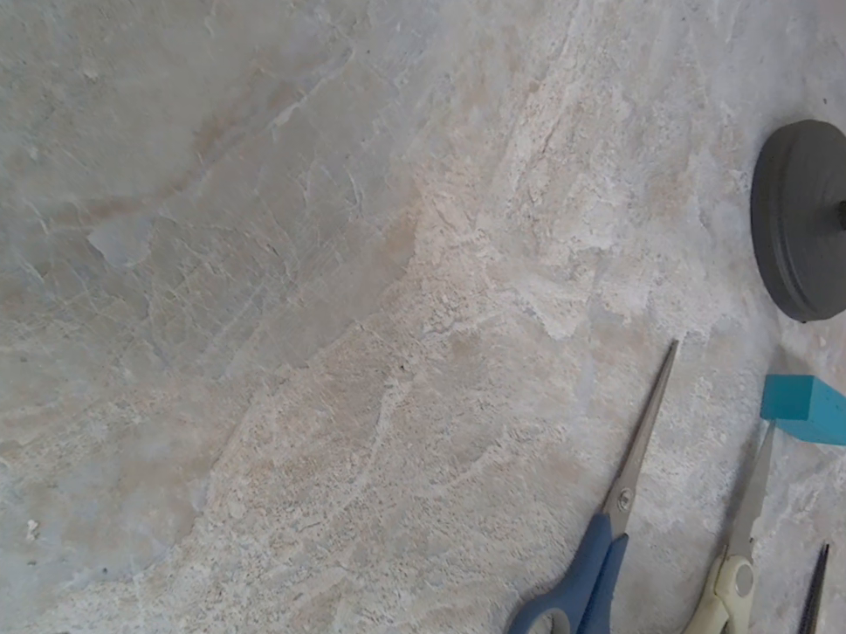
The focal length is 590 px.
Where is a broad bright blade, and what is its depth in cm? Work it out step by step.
Pixel: (760, 458)
Endpoints: (737, 555), (770, 423)
Size in the image = √((770 - 737)² + (555 - 423)²) = 136 px
Actual size ≈ 7.2 cm
Depth = focal length · actual size / size in the image = 590 · 7.2 / 136 = 31.2 cm
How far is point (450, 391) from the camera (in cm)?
22.8
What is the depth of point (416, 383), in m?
0.221
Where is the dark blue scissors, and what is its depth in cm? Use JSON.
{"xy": [574, 603], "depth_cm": 24.8}
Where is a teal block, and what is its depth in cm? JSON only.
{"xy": [808, 407], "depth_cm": 31.6}
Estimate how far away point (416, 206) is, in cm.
22.2
